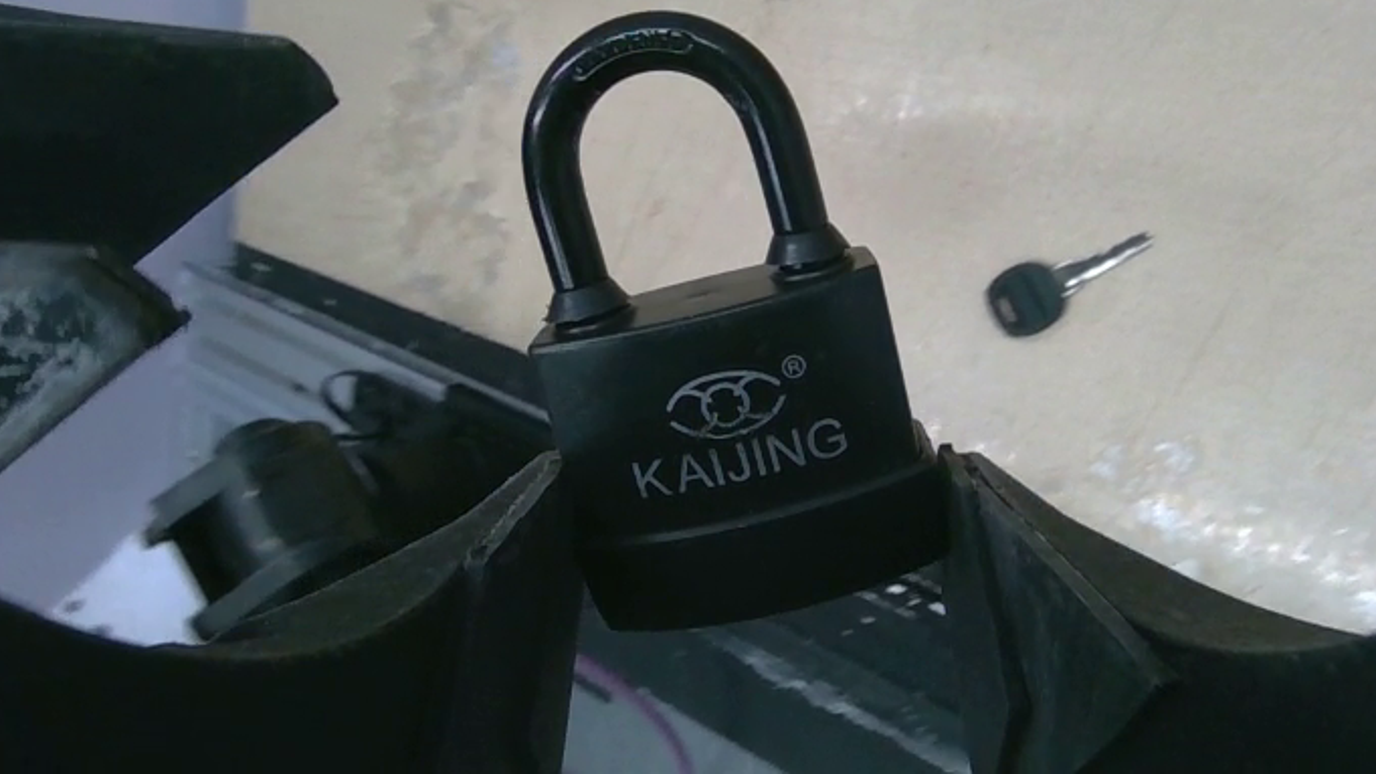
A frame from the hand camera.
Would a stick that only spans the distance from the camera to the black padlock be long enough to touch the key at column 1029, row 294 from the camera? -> no
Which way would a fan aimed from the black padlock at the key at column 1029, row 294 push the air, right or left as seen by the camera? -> right
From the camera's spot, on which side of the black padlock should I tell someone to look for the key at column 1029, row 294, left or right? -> right
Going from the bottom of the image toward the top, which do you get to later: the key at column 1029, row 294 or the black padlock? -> the key
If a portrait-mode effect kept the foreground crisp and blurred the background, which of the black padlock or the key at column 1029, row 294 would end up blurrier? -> the key
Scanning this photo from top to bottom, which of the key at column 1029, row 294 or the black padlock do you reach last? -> the black padlock
